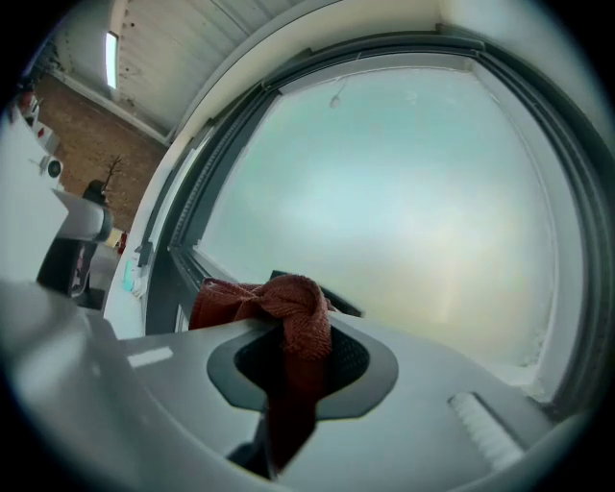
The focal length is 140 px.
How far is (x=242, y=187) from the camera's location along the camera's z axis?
0.366m

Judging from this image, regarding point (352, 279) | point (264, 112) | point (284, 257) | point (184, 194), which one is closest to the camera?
point (352, 279)

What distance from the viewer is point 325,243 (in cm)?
20.0

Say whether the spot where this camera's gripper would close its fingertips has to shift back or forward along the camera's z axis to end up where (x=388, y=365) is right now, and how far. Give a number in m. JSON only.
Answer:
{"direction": "back", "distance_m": 0.063}

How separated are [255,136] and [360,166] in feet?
1.501

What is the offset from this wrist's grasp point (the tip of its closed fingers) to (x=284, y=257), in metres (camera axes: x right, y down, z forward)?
(-0.027, -0.028, 0.119)

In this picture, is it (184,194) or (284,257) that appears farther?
(184,194)

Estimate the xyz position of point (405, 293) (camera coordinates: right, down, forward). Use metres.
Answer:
(0.108, 0.057, 0.136)

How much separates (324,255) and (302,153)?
233mm

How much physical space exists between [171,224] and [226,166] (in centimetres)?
25.9

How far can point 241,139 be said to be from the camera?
43.9cm

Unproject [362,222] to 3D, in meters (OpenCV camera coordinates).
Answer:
(0.074, -0.025, 0.183)

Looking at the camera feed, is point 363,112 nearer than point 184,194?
Yes

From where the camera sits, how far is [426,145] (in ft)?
0.540

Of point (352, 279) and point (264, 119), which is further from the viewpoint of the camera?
point (264, 119)

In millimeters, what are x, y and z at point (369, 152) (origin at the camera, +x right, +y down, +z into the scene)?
(104, -148, 209)

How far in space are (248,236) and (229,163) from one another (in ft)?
1.075

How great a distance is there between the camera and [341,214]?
201 millimetres

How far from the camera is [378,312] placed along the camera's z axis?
0.470 ft

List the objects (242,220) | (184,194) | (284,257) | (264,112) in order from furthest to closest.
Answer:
(264,112)
(184,194)
(242,220)
(284,257)

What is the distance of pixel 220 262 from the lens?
314mm

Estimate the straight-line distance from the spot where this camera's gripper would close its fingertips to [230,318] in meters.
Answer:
0.050

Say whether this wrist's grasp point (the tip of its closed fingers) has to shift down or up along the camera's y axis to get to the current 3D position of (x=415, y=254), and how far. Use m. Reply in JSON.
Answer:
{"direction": "up", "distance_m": 0.038}

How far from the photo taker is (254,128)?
463 millimetres

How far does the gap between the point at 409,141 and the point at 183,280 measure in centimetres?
47.2

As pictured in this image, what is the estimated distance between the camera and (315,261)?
199 millimetres

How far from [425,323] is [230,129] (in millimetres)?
689
